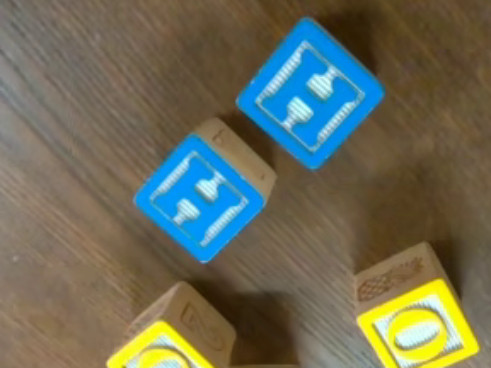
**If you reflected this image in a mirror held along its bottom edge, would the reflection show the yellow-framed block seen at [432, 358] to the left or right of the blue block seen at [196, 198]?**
right

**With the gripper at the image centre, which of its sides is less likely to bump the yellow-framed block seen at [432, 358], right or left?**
left

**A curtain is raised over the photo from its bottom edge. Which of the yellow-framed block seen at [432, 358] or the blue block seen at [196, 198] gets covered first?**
the yellow-framed block

